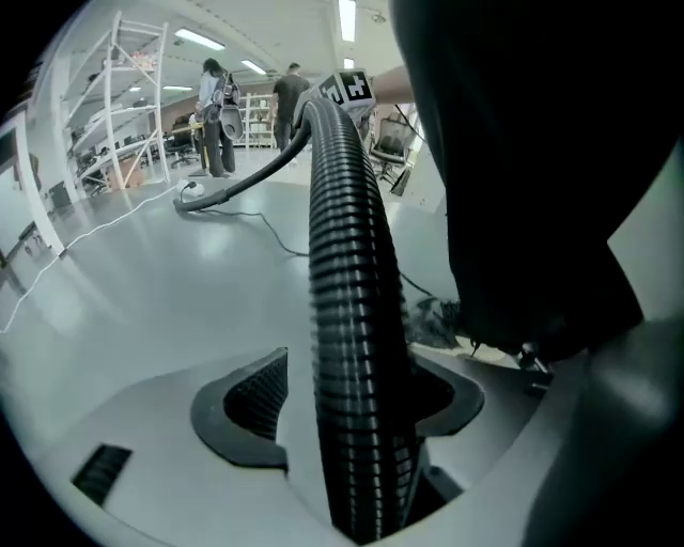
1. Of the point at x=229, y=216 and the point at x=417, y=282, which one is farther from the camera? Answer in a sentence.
Out of the point at x=417, y=282 and the point at x=229, y=216, the one further from the camera is the point at x=229, y=216.
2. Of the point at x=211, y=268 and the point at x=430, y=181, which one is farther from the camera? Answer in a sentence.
Out of the point at x=430, y=181 and the point at x=211, y=268, the one further from the camera is the point at x=430, y=181.
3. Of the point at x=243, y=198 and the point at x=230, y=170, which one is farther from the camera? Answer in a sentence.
Out of the point at x=230, y=170 and the point at x=243, y=198, the one further from the camera is the point at x=230, y=170.
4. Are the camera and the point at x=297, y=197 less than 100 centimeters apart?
Yep.
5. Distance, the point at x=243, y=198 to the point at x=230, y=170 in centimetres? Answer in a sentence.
Between the point at x=243, y=198 and the point at x=230, y=170, the distance is 210.8 centimeters.
